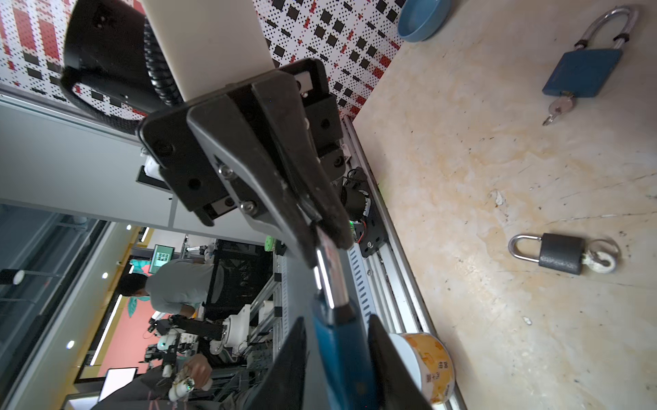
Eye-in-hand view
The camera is 307 mm above the work surface.
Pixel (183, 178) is 317 mm above the work surface.
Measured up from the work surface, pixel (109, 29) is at 374 mm.
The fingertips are 250 mm off the work surface.
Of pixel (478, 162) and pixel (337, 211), pixel (337, 211) is higher.
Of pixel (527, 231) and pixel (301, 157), pixel (301, 157) is higher.
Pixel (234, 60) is 309 mm above the work surface.
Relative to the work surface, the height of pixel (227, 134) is 304 mm.
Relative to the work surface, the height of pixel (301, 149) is 279 mm.
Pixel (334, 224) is 270 mm above the work surface.
